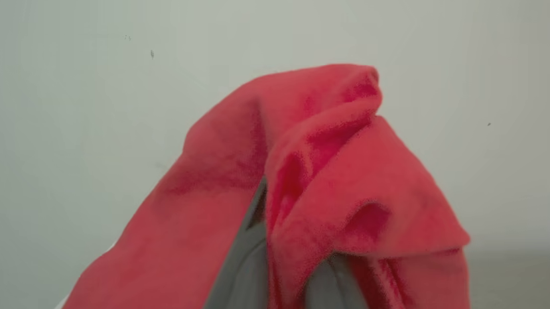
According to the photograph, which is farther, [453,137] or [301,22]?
[453,137]

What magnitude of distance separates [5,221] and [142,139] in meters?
0.23

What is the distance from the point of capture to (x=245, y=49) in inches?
16.69

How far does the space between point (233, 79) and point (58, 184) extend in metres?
0.28

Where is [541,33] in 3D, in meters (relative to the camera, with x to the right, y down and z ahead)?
(0.398, -0.182, 0.452)

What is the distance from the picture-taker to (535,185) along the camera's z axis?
0.54 metres

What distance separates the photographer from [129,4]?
0.39m

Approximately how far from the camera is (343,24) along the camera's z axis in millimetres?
425

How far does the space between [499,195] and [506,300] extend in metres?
0.21

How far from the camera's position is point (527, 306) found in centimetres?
38.7

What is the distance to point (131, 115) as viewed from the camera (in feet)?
1.43

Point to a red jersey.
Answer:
(332,174)

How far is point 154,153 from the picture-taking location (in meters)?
0.45

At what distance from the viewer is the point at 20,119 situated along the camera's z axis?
0.42 m

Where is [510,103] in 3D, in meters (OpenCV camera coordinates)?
(0.370, -0.081, 0.485)

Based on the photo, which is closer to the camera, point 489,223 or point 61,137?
point 61,137

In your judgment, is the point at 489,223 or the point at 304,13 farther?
the point at 489,223

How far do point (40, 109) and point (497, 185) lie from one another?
70.3 cm
